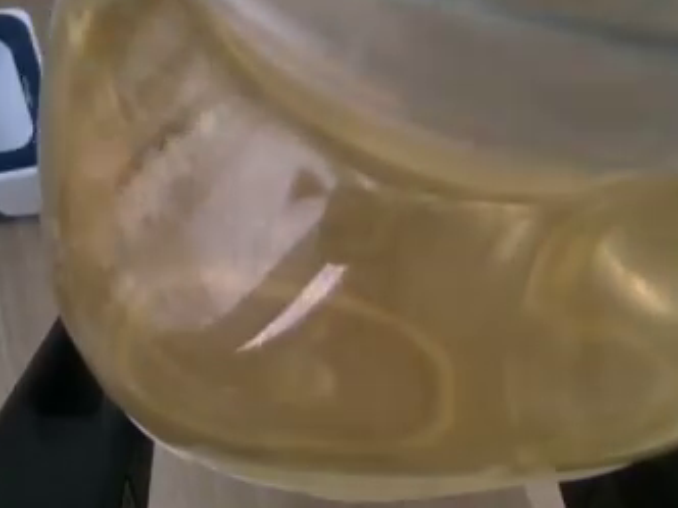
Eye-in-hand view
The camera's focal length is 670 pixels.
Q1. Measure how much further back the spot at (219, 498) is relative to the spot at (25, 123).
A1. about 5.9 centimetres

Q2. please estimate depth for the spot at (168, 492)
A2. about 35.9 centimetres

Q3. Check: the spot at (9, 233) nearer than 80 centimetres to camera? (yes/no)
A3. yes

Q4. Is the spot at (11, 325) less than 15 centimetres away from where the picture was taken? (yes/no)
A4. no

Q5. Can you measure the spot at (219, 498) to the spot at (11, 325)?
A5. about 15.1 centimetres

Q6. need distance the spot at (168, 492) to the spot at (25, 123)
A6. about 21.0 centimetres

